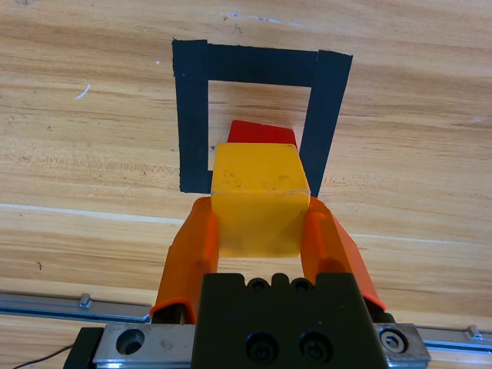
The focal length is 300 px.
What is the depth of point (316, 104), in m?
0.186
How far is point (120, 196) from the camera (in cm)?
23.1
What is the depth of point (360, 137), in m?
0.196
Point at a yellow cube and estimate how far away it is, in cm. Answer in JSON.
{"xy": [260, 187], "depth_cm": 12.6}
